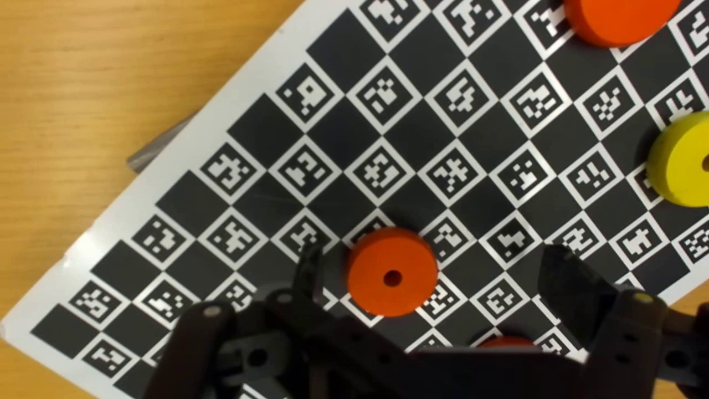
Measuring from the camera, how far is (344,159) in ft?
0.502

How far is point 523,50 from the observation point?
14.4 centimetres

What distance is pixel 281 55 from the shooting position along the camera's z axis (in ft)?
0.456

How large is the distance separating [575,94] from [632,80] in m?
0.022

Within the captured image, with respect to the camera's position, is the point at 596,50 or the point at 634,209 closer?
the point at 596,50

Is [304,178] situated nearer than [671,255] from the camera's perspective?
Yes

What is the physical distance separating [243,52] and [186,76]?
0.024 metres

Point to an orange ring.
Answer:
(392, 252)

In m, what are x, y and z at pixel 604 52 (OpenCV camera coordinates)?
(0.089, -0.054, 0.146)

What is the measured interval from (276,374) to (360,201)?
0.070 m

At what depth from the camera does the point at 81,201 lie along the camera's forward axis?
0.568 ft

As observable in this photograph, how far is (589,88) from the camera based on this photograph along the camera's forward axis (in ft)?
0.493

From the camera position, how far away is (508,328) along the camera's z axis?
0.185 m

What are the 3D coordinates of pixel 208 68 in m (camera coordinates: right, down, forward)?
(-0.058, -0.052, 0.159)

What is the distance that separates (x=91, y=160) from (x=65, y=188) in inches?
0.68

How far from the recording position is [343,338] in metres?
0.091

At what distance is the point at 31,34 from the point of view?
154 mm

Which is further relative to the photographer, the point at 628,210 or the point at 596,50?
the point at 628,210
